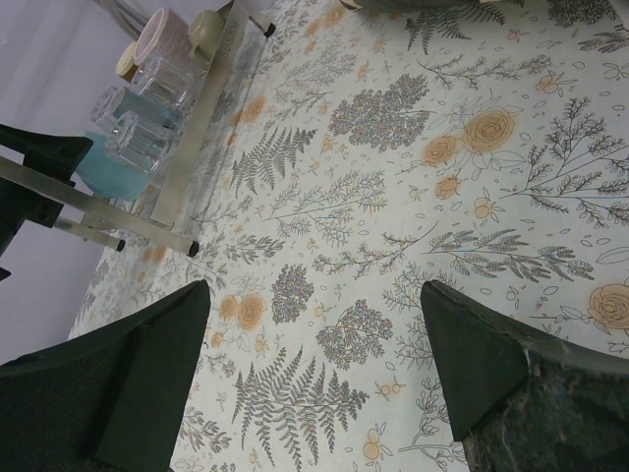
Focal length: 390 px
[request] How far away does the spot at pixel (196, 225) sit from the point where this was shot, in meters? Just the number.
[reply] 0.56
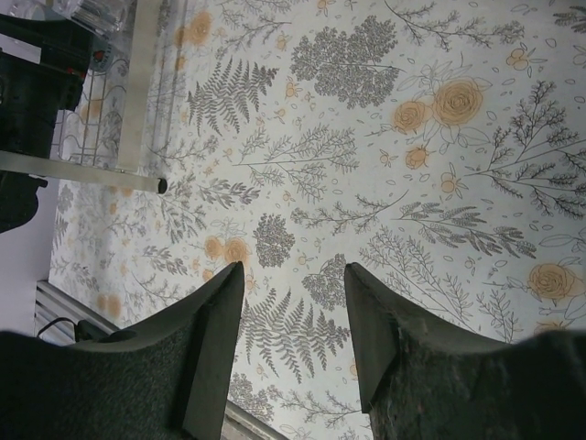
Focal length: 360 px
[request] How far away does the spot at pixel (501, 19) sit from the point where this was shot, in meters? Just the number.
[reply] 0.29
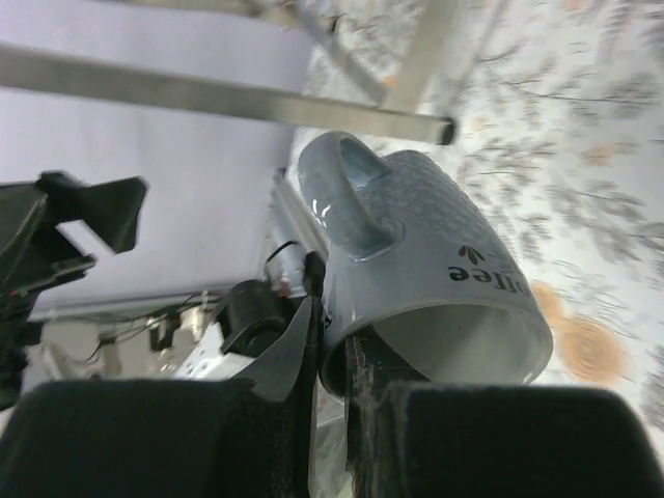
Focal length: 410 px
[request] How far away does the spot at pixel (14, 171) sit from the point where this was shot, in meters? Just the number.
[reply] 0.56
